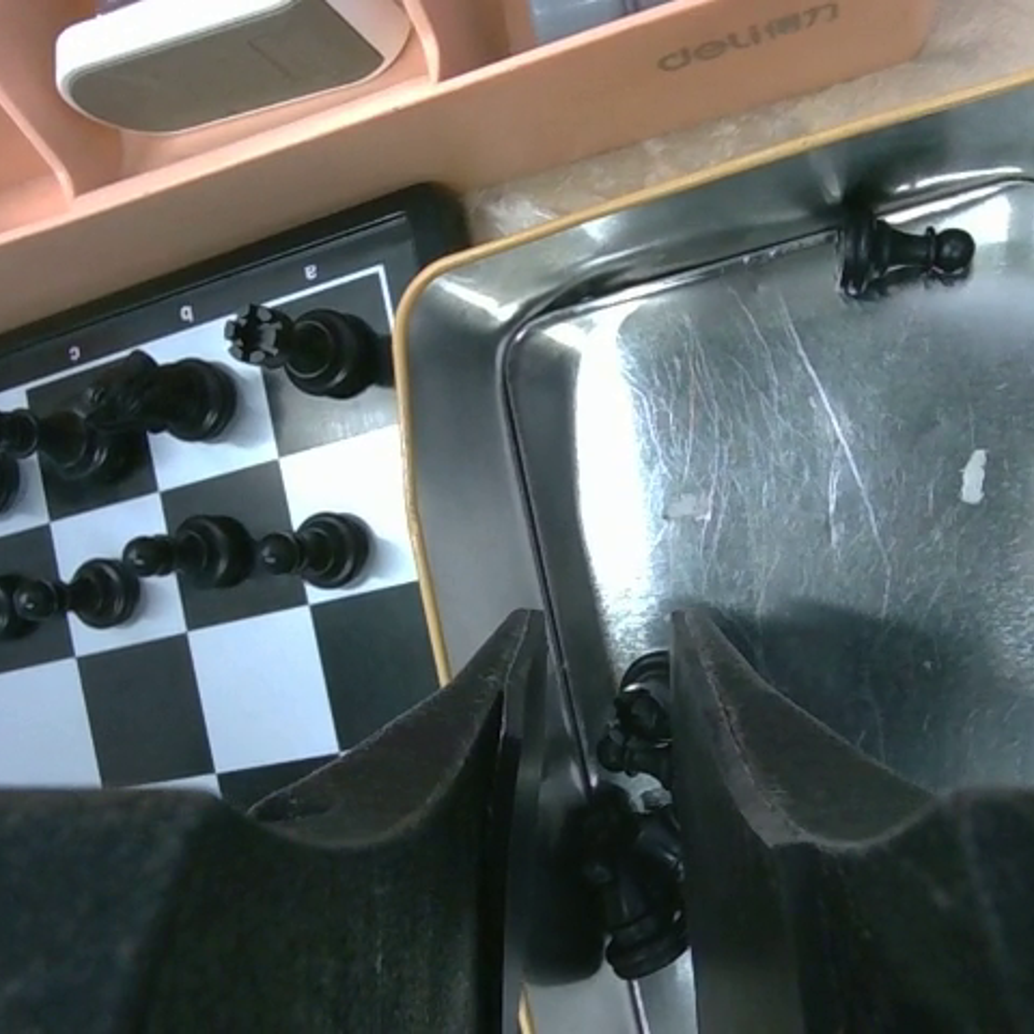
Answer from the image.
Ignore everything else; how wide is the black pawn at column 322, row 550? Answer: Approximately 1.4 centimetres.
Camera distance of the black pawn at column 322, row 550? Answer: Depth: 18.6 centimetres.
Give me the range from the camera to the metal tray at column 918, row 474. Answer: Somewhere near 17.5 centimetres.
